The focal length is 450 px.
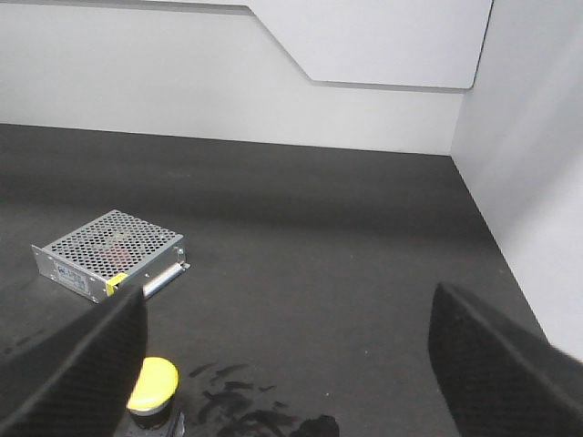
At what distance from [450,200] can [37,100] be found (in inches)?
29.90

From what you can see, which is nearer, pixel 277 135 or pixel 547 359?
pixel 547 359

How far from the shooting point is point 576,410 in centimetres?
6.7

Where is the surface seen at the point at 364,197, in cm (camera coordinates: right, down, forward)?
(11.7, -1.1, 67.8)

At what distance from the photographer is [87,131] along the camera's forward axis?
0.869m

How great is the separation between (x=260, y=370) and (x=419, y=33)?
0.554 meters

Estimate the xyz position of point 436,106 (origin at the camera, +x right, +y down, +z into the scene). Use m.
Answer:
(0.257, -0.170, 0.779)

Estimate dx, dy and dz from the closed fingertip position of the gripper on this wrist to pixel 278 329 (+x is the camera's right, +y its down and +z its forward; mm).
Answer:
(-9, 91, 317)

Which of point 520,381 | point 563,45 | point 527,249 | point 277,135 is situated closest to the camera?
point 520,381

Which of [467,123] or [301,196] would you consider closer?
[301,196]

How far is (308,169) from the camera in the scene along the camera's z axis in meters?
0.754

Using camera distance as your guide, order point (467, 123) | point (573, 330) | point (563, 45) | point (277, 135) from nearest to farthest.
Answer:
point (573, 330) → point (563, 45) → point (467, 123) → point (277, 135)

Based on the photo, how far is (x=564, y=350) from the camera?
0.406 meters

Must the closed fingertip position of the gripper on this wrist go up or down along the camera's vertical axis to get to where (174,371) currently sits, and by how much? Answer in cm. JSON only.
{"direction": "down", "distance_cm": 8.2}

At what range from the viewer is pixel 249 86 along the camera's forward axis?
796mm

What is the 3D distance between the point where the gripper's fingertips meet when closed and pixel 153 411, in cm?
21.6

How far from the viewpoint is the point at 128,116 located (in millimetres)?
856

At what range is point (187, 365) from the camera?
1.305 feet

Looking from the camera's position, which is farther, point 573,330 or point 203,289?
point 203,289

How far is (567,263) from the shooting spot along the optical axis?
1.360ft

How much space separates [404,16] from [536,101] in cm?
26.8

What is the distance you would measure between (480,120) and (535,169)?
204 millimetres

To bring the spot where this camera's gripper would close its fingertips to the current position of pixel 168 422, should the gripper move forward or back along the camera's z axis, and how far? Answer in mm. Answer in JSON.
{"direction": "forward", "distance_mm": 190}

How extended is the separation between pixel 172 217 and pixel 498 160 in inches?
17.26

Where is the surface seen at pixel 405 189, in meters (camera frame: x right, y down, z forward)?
(0.184, -0.023, 0.702)

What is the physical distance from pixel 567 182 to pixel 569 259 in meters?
0.073

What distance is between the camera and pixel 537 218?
47.7 centimetres
